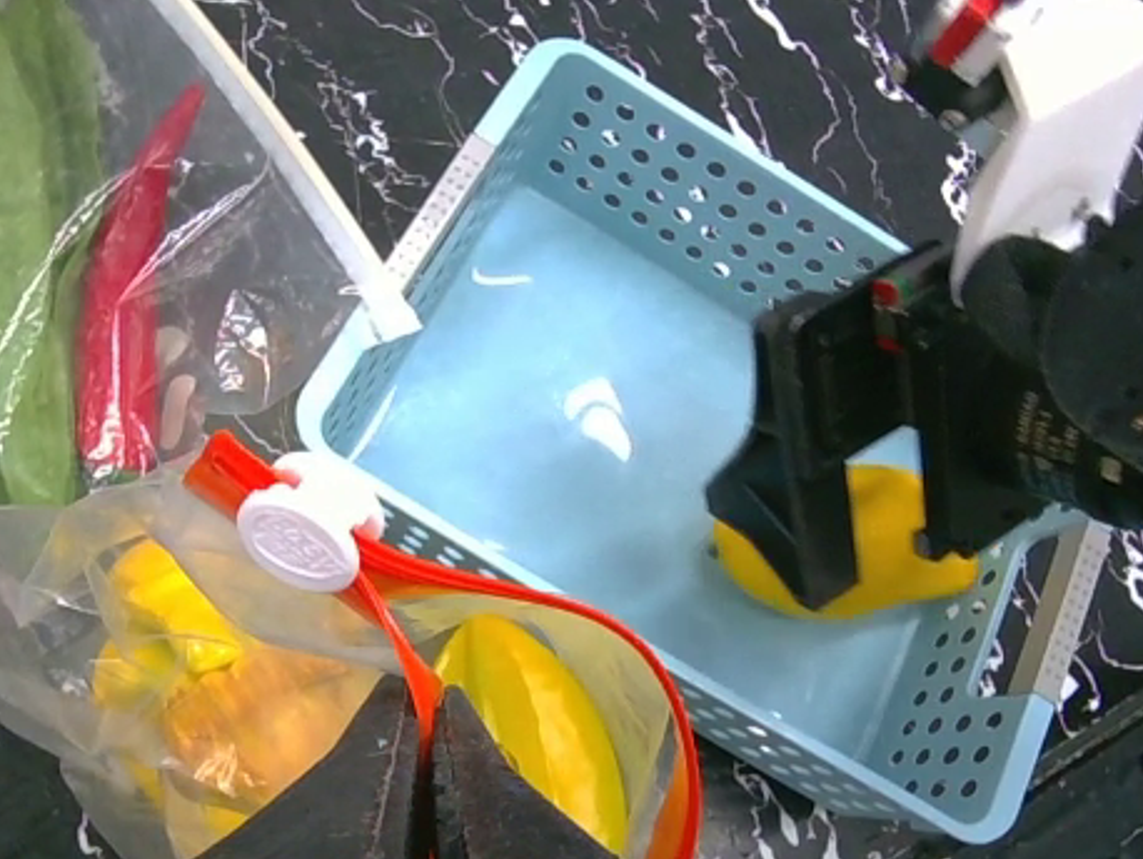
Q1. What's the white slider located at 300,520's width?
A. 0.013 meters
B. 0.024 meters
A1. A

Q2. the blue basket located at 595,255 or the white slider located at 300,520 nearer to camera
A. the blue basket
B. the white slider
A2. B

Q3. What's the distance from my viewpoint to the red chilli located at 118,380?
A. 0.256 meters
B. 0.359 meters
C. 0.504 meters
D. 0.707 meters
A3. B

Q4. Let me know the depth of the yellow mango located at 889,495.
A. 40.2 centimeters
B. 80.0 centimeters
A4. A

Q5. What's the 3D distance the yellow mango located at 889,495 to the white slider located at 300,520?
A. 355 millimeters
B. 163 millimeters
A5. A

